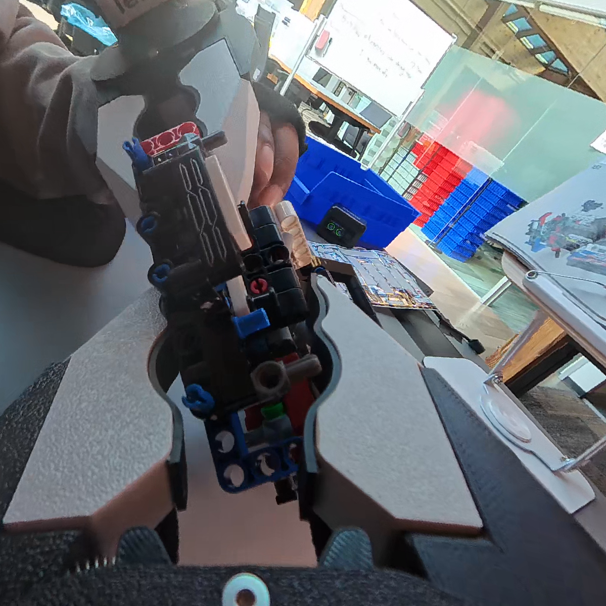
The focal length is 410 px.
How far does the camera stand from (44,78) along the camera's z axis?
10.89 inches

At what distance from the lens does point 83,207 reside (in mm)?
357

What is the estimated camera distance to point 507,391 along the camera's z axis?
679 mm

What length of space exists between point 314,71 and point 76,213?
388.9 cm

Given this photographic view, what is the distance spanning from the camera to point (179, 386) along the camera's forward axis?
0.969ft

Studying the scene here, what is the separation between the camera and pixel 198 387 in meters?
0.097

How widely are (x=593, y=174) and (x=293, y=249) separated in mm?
602

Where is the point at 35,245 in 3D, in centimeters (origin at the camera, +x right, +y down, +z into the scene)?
(-22.2, -4.6, 30.6)

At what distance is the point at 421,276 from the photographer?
382.5cm

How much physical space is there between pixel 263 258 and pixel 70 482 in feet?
0.238

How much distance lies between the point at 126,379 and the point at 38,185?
0.309 meters

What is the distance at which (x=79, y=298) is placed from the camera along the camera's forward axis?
11.91 inches

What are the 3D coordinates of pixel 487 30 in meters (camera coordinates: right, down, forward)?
(2.016, -3.099, 5.119)

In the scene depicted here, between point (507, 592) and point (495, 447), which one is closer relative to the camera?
point (507, 592)

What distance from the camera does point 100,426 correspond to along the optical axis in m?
0.072

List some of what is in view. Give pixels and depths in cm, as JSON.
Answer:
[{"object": "blue holed beam", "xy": [253, 459], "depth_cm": 9.7}, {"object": "stand", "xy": [594, 329], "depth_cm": 47.1}]
